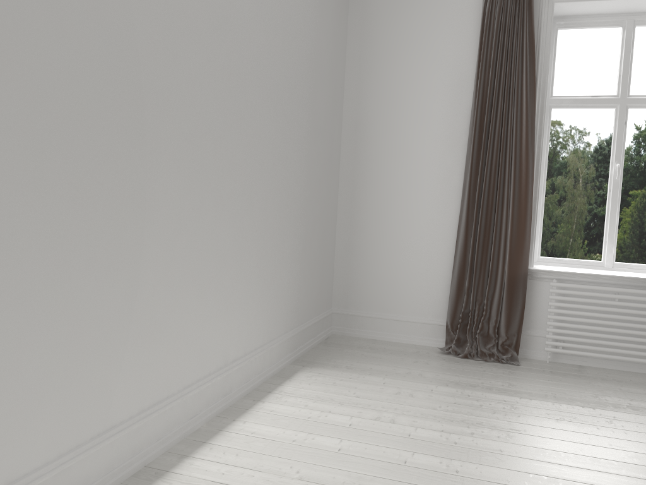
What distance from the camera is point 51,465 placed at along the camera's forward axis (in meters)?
1.72

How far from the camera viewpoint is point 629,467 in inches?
95.0

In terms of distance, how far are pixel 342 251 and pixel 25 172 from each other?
320 centimetres

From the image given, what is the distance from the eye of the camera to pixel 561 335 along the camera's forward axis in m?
4.11

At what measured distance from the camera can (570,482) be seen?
2.24 m

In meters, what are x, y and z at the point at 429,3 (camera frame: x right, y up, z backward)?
(0.82, 1.83, -4.30)

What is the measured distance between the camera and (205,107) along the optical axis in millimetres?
2466

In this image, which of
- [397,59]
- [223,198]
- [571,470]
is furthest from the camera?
[397,59]

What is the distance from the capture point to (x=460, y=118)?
4264 millimetres

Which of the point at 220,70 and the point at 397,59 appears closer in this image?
the point at 220,70

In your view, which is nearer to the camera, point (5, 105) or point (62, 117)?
point (5, 105)

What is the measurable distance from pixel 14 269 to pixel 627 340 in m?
3.93

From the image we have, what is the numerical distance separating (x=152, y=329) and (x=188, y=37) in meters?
1.19

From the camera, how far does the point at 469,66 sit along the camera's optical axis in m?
4.23

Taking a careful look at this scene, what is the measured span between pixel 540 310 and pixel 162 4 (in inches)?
131

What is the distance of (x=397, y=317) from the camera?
4.47 metres

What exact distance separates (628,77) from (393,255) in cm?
221

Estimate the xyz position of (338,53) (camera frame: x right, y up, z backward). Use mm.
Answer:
(119, 1454, -4306)

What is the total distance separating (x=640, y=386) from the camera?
11.9 feet

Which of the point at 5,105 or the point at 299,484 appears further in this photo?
the point at 299,484

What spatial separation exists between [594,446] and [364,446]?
3.59ft

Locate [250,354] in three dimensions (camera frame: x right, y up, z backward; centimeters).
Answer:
(-40, -62, -311)

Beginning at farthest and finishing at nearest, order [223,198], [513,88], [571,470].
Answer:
[513,88], [223,198], [571,470]
